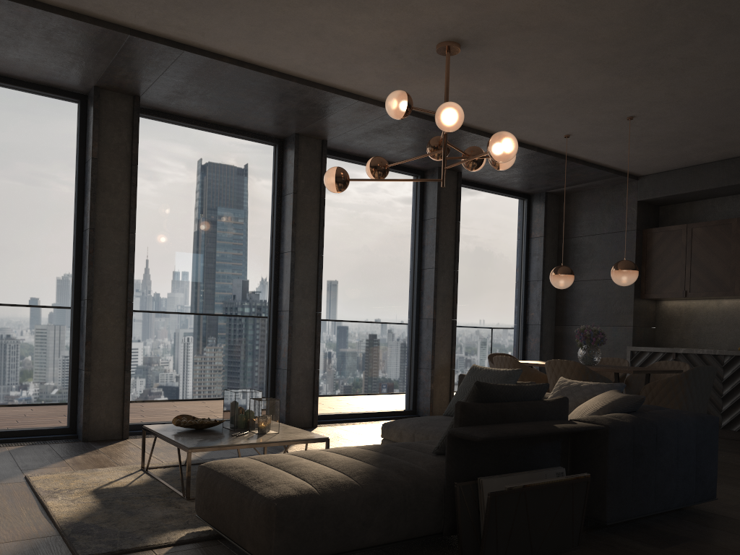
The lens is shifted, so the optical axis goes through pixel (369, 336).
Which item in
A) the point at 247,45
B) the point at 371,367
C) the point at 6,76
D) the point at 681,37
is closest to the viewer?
the point at 681,37

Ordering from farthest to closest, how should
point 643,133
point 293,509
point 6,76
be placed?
point 643,133 → point 6,76 → point 293,509

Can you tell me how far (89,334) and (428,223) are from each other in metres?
4.06

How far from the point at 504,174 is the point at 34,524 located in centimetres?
642

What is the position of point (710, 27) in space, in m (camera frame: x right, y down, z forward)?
(2.21, -2.00, 4.14)

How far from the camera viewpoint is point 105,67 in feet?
16.4

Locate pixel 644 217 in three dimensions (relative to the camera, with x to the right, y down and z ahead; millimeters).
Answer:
(3429, -1486, 7980)

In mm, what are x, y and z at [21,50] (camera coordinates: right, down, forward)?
(-2583, -2117, 4728)

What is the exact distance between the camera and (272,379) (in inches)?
262

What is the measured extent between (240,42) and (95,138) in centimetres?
167

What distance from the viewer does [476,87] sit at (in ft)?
17.2

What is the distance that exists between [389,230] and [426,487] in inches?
198

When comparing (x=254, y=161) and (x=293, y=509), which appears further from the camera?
(x=254, y=161)

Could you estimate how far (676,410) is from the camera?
3949 mm

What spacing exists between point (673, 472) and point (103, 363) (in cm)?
446

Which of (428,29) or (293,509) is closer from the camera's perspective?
(293,509)

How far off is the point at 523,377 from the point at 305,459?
10.4 ft

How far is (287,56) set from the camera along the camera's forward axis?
15.7ft

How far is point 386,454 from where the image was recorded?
10.9ft

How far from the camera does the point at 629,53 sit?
14.9ft

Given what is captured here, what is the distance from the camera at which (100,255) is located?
546 centimetres

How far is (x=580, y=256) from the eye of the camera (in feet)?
28.1

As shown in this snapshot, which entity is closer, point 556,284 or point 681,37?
point 681,37
